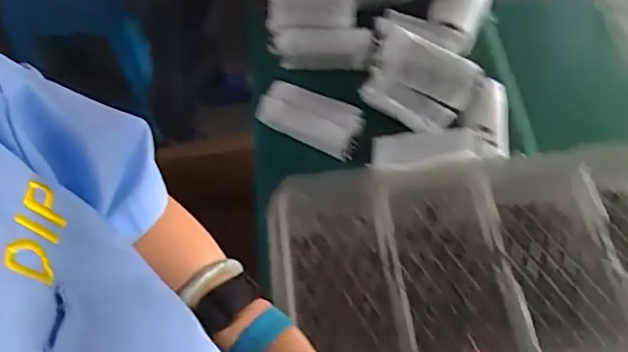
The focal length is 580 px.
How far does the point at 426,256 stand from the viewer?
1.775 feet

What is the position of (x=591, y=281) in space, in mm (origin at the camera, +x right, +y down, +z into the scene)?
(236, 90, 501)

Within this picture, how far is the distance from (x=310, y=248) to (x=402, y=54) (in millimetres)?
311

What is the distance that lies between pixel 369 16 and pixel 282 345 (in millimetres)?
560

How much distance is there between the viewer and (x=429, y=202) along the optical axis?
55.9 cm

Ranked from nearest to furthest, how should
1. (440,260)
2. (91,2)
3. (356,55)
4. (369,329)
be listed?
1. (369,329)
2. (440,260)
3. (356,55)
4. (91,2)

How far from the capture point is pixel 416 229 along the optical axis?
21.87 inches

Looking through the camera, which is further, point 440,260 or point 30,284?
point 440,260

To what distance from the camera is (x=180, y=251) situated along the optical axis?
411mm

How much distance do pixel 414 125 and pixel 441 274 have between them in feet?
0.828

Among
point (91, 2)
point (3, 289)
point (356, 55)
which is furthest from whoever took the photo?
point (91, 2)

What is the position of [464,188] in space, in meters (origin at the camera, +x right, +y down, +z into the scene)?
(0.144, 0.012, 0.562)

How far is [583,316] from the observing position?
491mm

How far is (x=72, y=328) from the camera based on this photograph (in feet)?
0.732

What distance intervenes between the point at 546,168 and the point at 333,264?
0.714 ft

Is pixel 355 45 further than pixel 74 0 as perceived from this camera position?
No

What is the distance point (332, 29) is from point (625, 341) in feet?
1.710

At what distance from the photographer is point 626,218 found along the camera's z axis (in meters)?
0.538

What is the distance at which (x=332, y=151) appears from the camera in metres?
0.731

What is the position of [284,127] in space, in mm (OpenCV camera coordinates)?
(-38, -62, 744)

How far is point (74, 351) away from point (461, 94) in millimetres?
603

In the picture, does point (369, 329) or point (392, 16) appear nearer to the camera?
point (369, 329)

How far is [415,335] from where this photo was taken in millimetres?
493
